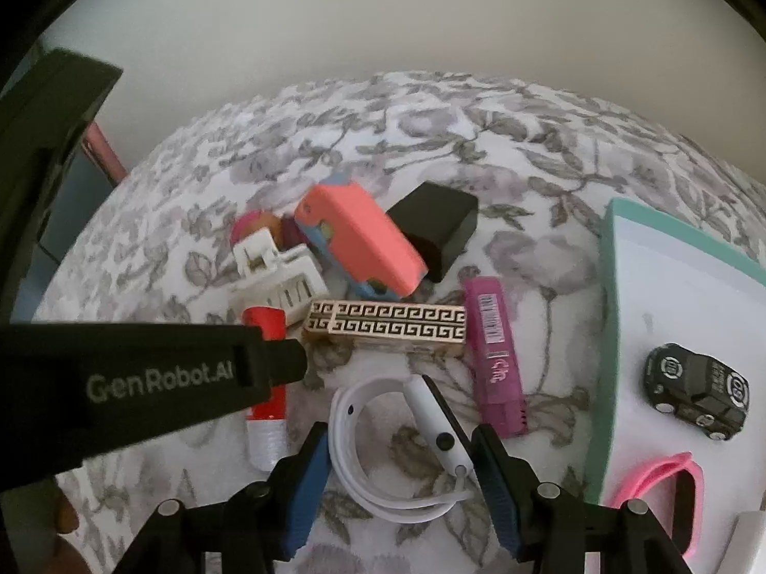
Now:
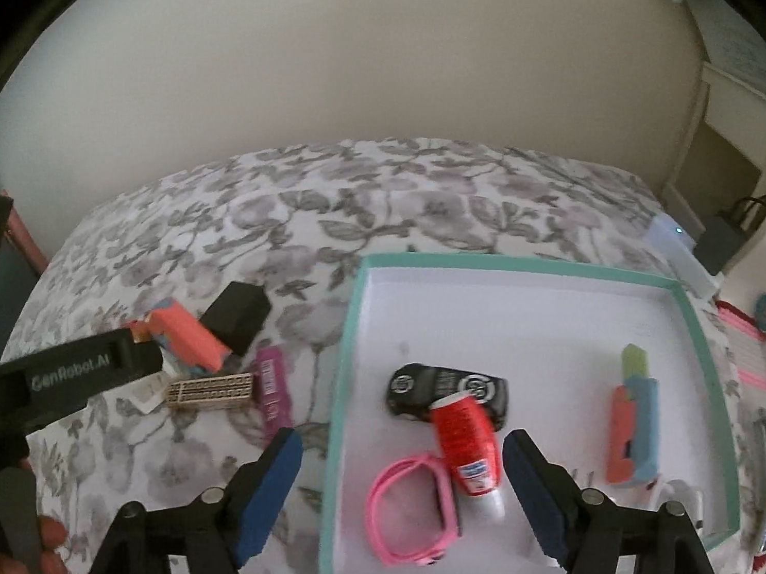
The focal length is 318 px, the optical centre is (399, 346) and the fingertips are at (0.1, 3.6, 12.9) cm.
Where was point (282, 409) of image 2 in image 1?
[511, 369]
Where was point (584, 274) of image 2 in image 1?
out of view
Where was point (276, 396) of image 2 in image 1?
[504, 348]
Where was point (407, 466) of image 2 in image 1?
[669, 468]
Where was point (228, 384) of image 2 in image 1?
[425, 317]
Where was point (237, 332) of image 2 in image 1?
[444, 246]
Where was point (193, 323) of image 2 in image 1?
[381, 216]
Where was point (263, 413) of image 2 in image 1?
[474, 369]
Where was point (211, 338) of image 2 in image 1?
[406, 245]
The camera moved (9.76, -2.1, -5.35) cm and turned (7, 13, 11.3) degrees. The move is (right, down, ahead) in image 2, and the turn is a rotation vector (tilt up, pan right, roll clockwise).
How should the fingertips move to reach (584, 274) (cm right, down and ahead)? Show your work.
In image 1: out of view, so can't triangulate
Depth by eye ≈ 22.3 cm
Right of the camera ≈ 15.2 cm
Down from the camera ≈ -5.9 cm
Offset = (right, down, depth) − fingertips = (15.2, -5.9, 22.3) − (0.1, 3.6, 12.9) = (15.1, -9.5, 9.4) cm
Would the fingertips close on that exact spot? no
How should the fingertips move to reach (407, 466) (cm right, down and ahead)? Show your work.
In image 1: (669, 468)
Lens distortion: too large to triangulate
Depth by eye ≈ 16.3 cm
Right of the camera ≈ 0.5 cm
Down from the camera ≈ 6.5 cm
Offset = (right, down, depth) − fingertips = (0.5, 6.5, 16.3) − (0.1, 3.6, 12.9) = (0.4, 2.9, 3.4) cm
Would the fingertips close on that exact spot? no
